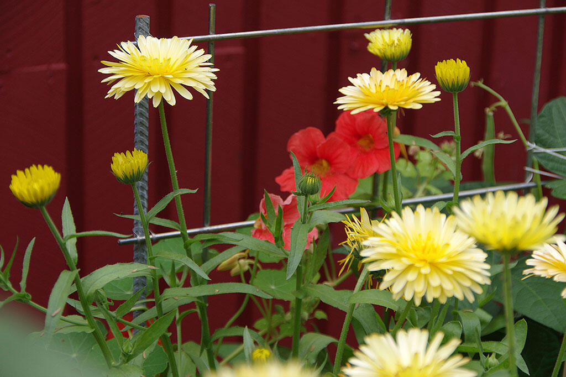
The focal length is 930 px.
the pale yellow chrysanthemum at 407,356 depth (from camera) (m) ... 0.40
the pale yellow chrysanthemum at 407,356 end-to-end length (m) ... 0.05
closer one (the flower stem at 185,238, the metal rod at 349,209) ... flower stem
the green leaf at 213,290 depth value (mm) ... 541
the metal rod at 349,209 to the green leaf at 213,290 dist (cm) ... 16
